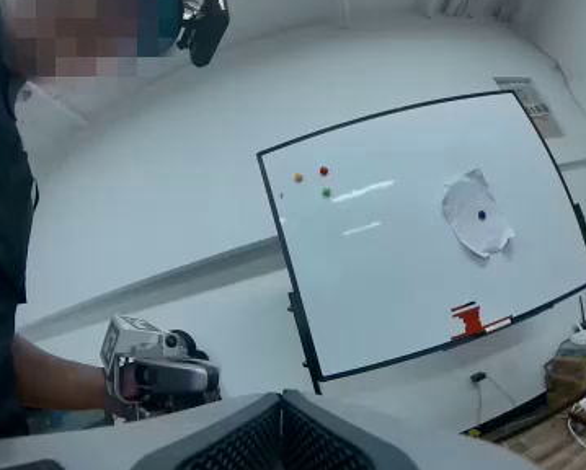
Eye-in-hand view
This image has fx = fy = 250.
distance to the spot at pixel (159, 129) minus distance to the spot at pixel (384, 407) - 34.2 centimetres.
estimated depth of the spot at pixel (500, 325) - 66.5 centimetres.
the spot at pixel (279, 128)-the spot at pixel (464, 230) closer to camera - The spot at pixel (464, 230).
depth reading for the spot at pixel (345, 271) - 81.3 centimetres.
viewer distance to the spot at pixel (253, 281) - 124.8 centimetres.
the spot at pixel (500, 325) distance from the spot at pixel (279, 128) - 137.7 centimetres.
estimated 3D distance, the spot at pixel (345, 271) to the spot at pixel (159, 129) - 150.3 centimetres.
